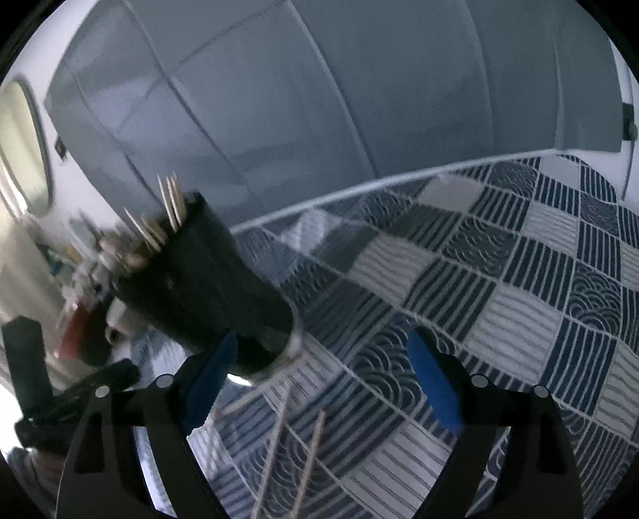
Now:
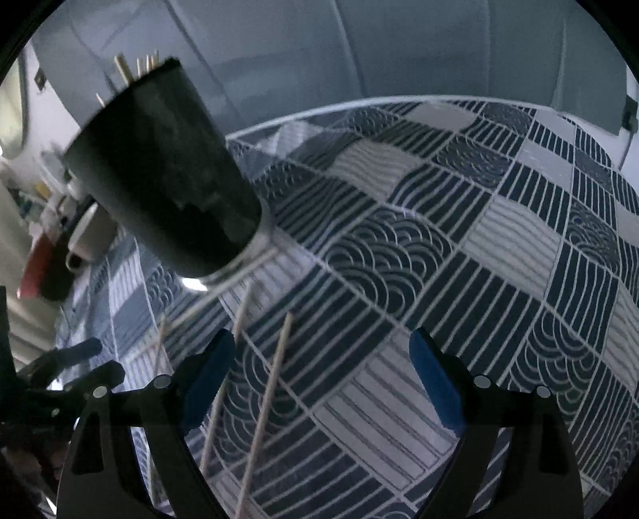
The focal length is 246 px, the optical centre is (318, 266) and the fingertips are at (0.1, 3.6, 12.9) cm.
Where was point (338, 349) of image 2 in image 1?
[361, 437]
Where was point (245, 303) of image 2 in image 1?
[286, 400]
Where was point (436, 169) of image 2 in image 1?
[446, 263]
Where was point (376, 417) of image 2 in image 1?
[390, 485]
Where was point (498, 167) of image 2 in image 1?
[504, 248]
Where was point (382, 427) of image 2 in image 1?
[395, 492]
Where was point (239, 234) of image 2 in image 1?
[275, 344]
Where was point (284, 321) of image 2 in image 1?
[318, 415]
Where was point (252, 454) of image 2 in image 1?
[294, 511]
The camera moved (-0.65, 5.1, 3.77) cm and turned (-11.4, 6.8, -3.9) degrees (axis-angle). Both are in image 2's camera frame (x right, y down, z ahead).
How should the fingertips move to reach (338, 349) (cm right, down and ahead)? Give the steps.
Match in image 1: (361, 437)
Lens distortion: too large to triangulate
Estimated depth: about 14.3 cm
Right of the camera: about 1.2 cm
Down from the camera: about 5.1 cm
Offset = (right, down, depth) - fingertips = (1.2, 5.1, 14.3) - (0.1, 3.6, 12.9) = (1.1, 1.5, 1.4) cm
Between the fingers? maybe
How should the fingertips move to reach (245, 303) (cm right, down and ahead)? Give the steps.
Match in image 1: (286, 400)
Lens distortion: too large to triangulate
Estimated depth: about 17.9 cm
Right of the camera: about -5.5 cm
Down from the camera: about 2.8 cm
Offset = (right, down, depth) - fingertips = (-5.5, 2.8, 17.9) - (0.1, 3.6, 12.9) = (-5.6, -0.8, 5.0) cm
Between the fingers? no
